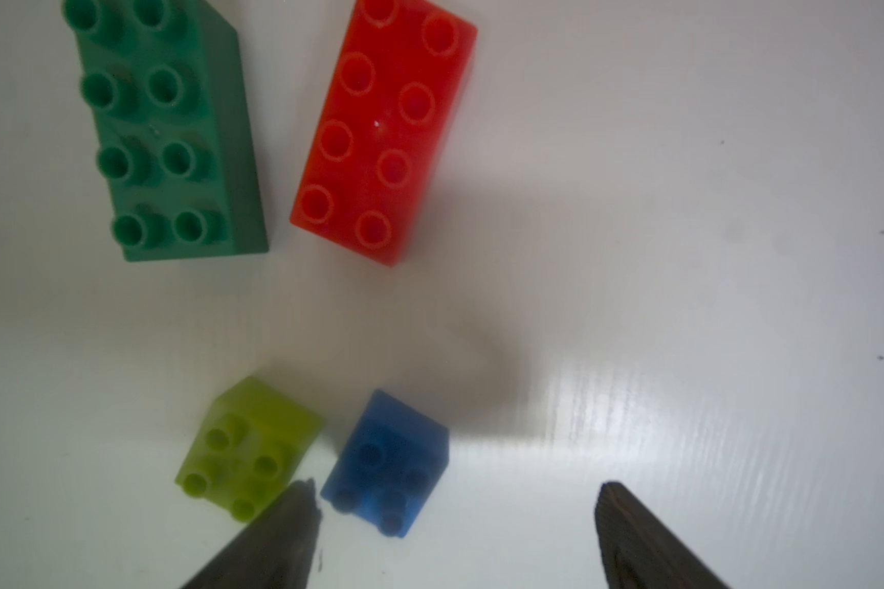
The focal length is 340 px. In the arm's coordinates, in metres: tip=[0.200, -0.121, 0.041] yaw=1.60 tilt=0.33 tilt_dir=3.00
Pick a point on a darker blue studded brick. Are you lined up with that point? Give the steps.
Darker blue studded brick: at (392, 461)
Where the gripper would land: (453, 449)
Error right in the picture ≈ -0.019 m
Error up in the picture ≈ 0.004 m
Picture right, in the arm's axes = (cos(yaw), sin(yaw)) = (cos(1.60), sin(1.60)) = (-0.029, 1.000)
Picture up, in the arm's axes = (-sin(yaw), cos(yaw)) = (-1.000, -0.029)
Move = error right × picture right + error up × picture up = -0.019 × (-0.029, 1.000) + 0.004 × (-1.000, -0.029) = (-0.003, -0.019) m
Goal = tip + move = (0.200, -0.121) + (-0.003, -0.019) = (0.197, -0.140) m
Distance to move = √((-0.003)² + (-0.019)²) = 0.019 m
Lined up (within 0.02 m)? 0.019 < 0.02, so yes
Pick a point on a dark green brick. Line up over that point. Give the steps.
Dark green brick: at (160, 52)
Where the gripper would land: (453, 449)
Error right in the picture ≈ -0.078 m
Error up in the picture ≈ 0.113 m
Picture right, in the arm's axes = (cos(yaw), sin(yaw)) = (cos(1.60), sin(1.60)) = (-0.029, 1.000)
Picture up, in the arm's axes = (-sin(yaw), cos(yaw)) = (-1.000, -0.029)
Move = error right × picture right + error up × picture up = -0.078 × (-0.029, 1.000) + 0.113 × (-1.000, -0.029) = (-0.111, -0.081) m
Goal = tip + move = (0.200, -0.121) + (-0.111, -0.081) = (0.089, -0.202) m
Distance to move = √((-0.111)² + (-0.081)²) = 0.137 m
Lined up before moving (within 0.02 m)? 0.137 ≥ 0.02, so no
